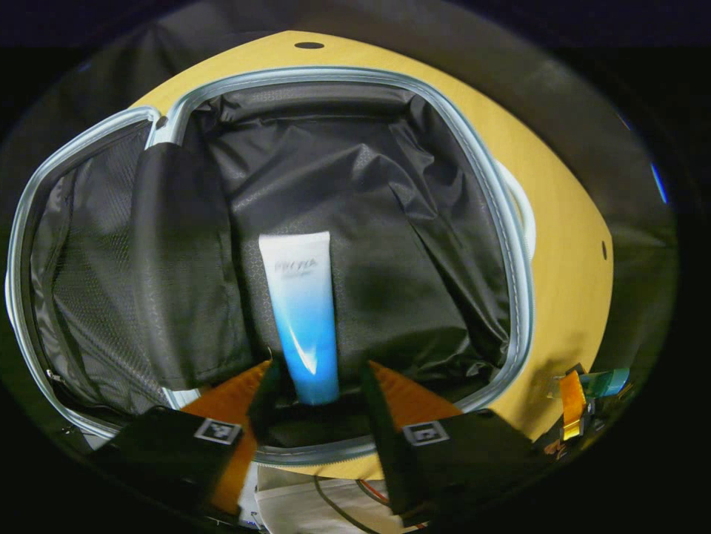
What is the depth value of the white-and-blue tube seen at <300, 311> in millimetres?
136 millimeters
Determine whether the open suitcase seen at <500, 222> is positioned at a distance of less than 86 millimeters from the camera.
no
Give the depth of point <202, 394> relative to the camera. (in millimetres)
82 millimeters
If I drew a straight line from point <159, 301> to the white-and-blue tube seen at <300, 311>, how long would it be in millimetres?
80 millimeters
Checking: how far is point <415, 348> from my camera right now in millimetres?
182 millimeters
